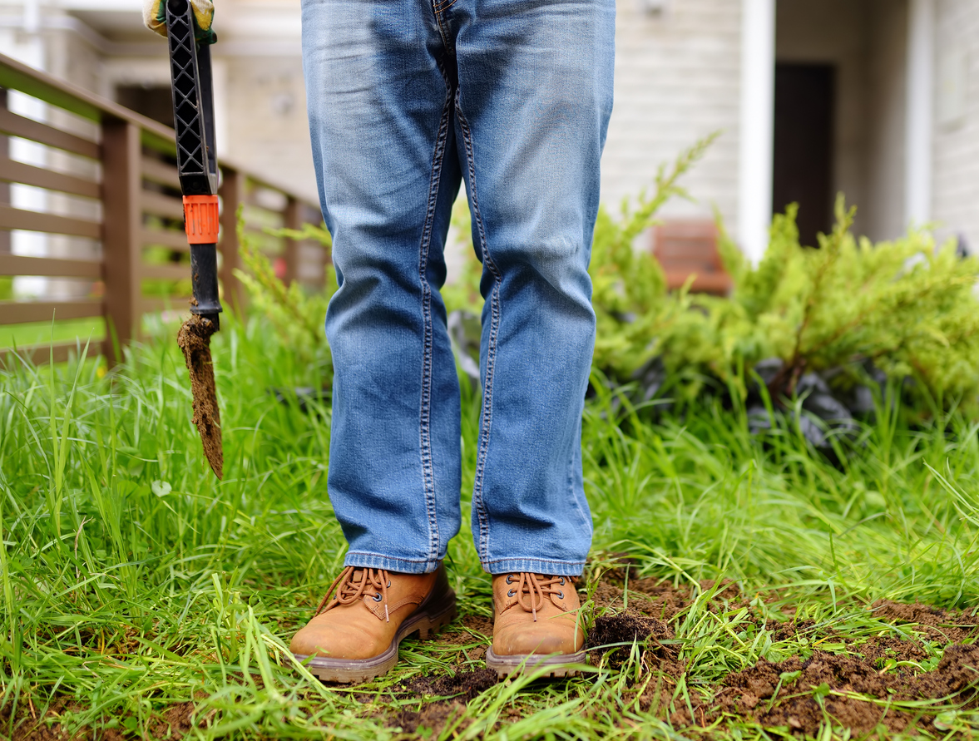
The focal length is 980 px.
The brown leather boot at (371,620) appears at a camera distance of 164 centimetres.
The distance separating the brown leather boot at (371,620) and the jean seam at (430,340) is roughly 51 centimetres.
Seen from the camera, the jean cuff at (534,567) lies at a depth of 169 centimetres.
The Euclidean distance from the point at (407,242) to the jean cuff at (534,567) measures 61 centimetres.
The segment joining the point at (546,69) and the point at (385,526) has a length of 83 centimetres.
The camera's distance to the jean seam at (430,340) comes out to 180 centimetres.
